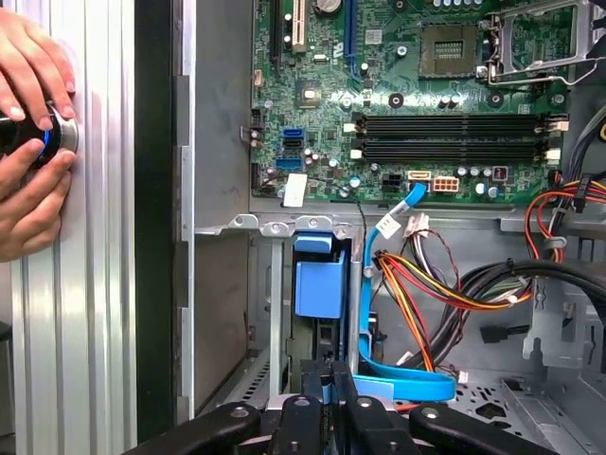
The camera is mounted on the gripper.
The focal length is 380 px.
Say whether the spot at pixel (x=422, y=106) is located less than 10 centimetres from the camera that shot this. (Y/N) N
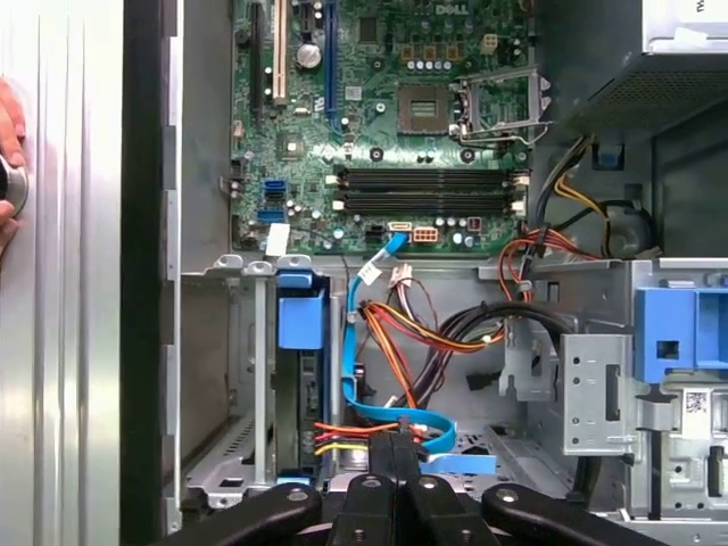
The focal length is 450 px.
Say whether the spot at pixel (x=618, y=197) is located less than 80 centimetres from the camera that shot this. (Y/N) Y
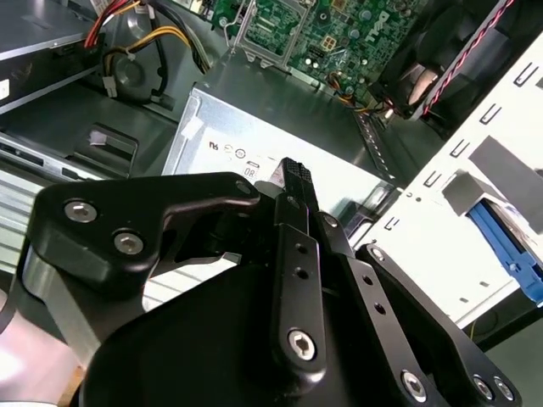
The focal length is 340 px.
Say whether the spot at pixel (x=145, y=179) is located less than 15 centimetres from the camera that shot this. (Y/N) Y
